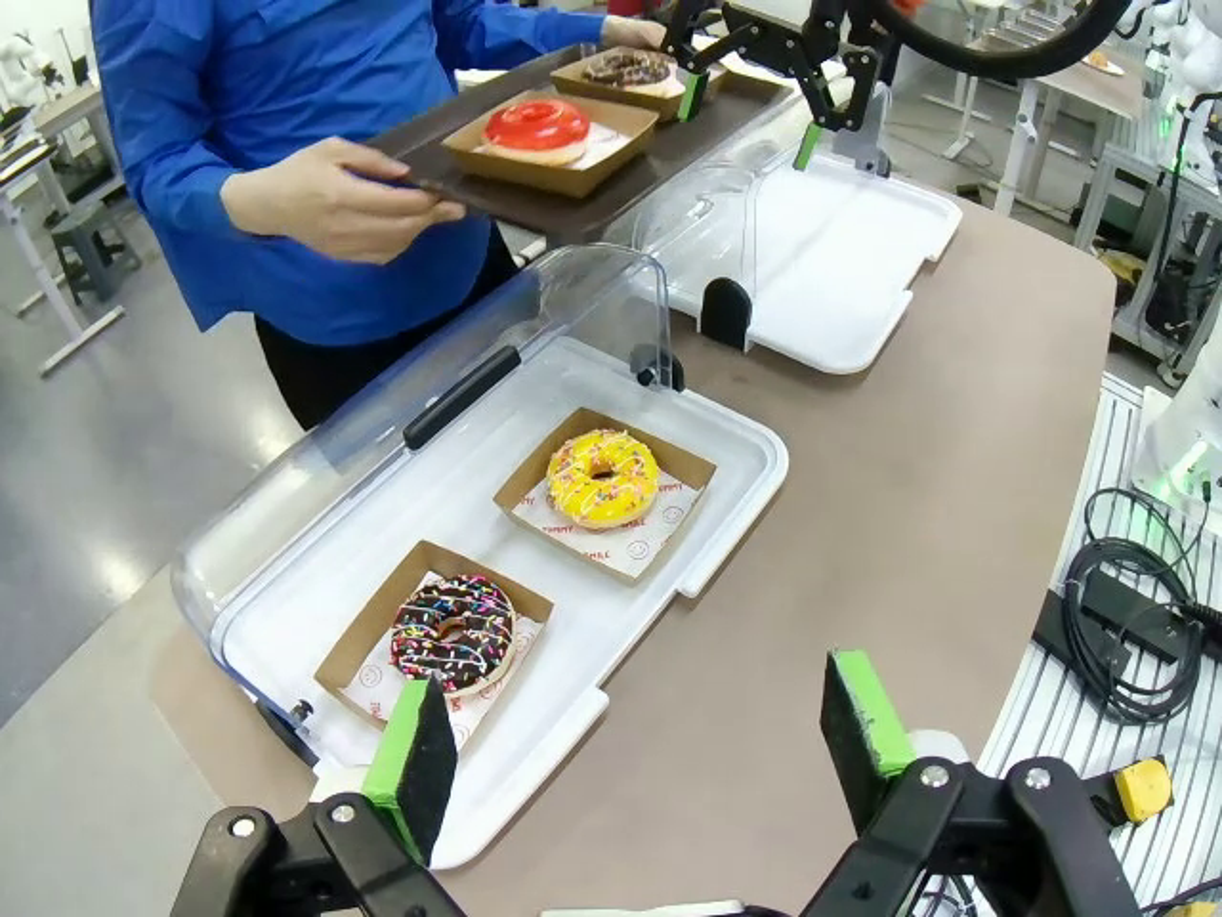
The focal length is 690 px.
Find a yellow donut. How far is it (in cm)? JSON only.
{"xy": [604, 472], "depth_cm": 58.3}
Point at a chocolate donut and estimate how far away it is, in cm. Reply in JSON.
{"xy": [451, 639], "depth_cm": 47.2}
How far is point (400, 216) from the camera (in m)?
0.461
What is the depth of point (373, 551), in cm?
56.4
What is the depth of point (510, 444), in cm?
63.2
